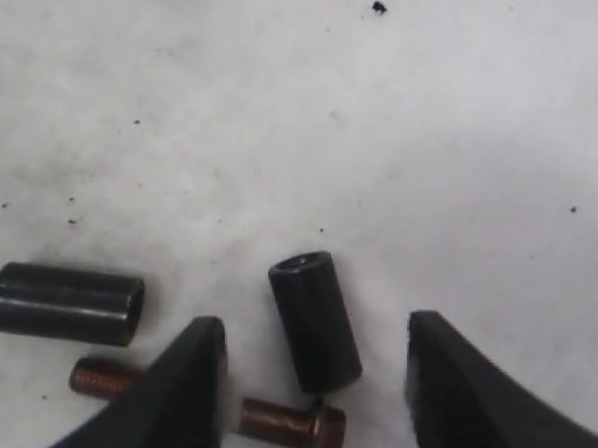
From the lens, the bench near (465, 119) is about 16.3 cm away.
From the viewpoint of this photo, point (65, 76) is 15.6 cm away.
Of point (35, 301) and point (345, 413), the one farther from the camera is point (345, 413).
